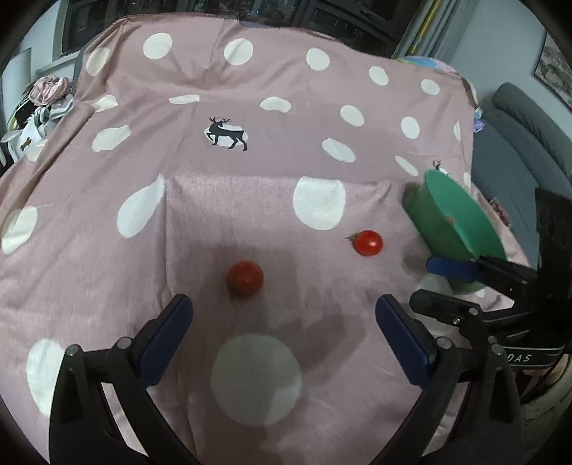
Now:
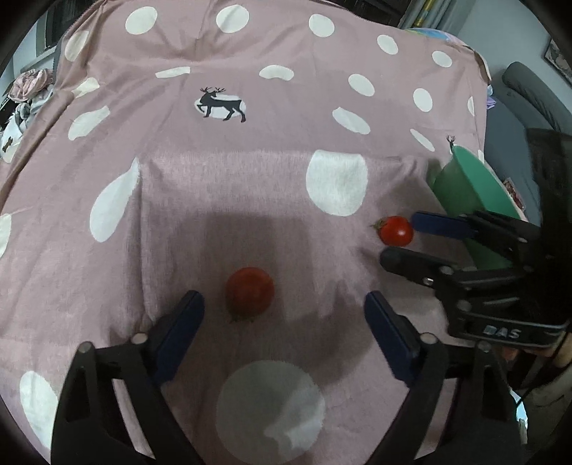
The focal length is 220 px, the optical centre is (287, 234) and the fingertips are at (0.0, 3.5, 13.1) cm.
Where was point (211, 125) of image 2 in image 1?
[219, 152]
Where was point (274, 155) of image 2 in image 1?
[267, 180]
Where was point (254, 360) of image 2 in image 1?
[247, 332]
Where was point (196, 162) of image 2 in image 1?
[208, 182]
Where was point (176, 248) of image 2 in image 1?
[192, 244]
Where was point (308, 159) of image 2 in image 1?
[295, 184]
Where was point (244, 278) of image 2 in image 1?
[242, 269]
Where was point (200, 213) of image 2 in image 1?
[209, 221]
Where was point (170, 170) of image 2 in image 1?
[188, 186]
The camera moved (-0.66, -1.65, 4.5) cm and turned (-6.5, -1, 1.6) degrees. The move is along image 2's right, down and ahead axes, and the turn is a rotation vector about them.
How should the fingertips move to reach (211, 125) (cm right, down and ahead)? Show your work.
Same point in image 1: (219, 152)
Lens distortion: too large to triangulate
Depth ≈ 20.3 cm
Right of the camera ≈ -8.0 cm
Down from the camera ≈ -11.5 cm
Offset = (right, down, depth) - fingertips = (-8.0, -11.5, 20.3) - (0.0, 3.5, 13.1) = (-8.0, -15.0, 7.2) cm
Between the fingers? no
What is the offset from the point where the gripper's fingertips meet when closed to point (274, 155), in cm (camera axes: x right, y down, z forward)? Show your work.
Same point in image 1: (267, 180)
Lens distortion: small
With the camera's turn undone = (267, 180) rotated by (6.5, 1, -1.6) degrees = (268, 153)
Parallax in x = 268 - 274 = -6 px, too small to triangulate
Depth ≈ 16.4 cm
Right of the camera ≈ -1.0 cm
Down from the camera ≈ -6.2 cm
Offset = (right, down, depth) - fingertips = (-1.0, -6.2, 16.4) - (0.0, 3.5, 13.1) = (-1.0, -9.7, 3.3) cm
Between the fingers? no
